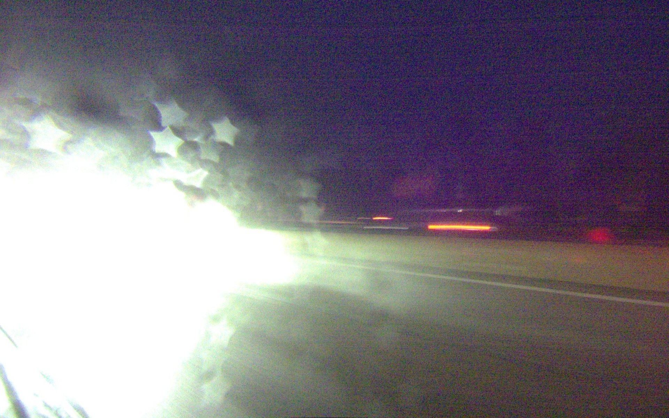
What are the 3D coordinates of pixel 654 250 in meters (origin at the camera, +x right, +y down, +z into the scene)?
(6.01, 0.78, 6.42)

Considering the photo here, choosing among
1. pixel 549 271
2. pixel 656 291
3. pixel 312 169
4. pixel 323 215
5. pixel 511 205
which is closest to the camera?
pixel 312 169

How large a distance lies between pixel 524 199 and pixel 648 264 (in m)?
21.2

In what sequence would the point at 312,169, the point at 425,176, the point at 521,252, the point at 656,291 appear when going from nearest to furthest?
the point at 312,169 → the point at 656,291 → the point at 521,252 → the point at 425,176

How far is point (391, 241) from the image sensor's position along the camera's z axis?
406 inches

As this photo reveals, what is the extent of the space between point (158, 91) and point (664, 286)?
27.7ft

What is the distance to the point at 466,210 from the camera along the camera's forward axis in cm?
1696

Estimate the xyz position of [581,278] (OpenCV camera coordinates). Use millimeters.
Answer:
(5104, 1400, 7052)

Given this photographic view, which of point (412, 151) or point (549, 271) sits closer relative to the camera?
point (549, 271)

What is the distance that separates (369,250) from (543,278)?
4687mm

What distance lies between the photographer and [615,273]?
6702mm

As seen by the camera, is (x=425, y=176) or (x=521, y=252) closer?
(x=521, y=252)

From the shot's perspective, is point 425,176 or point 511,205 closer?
point 425,176

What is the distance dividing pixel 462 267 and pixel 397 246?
2035 millimetres

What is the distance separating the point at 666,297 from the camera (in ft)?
19.5

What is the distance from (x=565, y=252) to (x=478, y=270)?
1.81 meters

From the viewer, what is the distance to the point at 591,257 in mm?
7055

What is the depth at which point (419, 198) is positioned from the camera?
1135 cm

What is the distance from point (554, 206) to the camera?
25268 mm

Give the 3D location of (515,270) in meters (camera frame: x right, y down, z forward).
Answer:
(4.19, 1.36, 7.81)

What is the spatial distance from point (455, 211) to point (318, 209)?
5473 cm

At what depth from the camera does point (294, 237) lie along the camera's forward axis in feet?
43.4

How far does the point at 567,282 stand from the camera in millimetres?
7088
